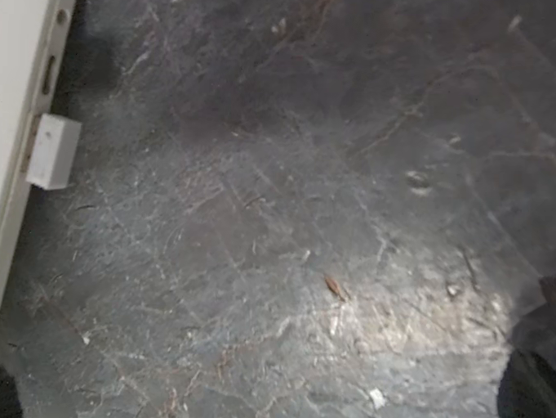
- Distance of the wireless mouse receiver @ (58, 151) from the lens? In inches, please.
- ~5.1 in.
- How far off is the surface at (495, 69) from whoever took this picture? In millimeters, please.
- ~93 mm.
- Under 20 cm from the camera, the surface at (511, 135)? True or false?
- True.
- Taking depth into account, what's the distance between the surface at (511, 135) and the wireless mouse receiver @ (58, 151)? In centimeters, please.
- ~9.9 cm.
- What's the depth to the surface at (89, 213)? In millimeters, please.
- ~150 mm.
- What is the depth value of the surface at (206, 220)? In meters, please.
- ~0.133 m.
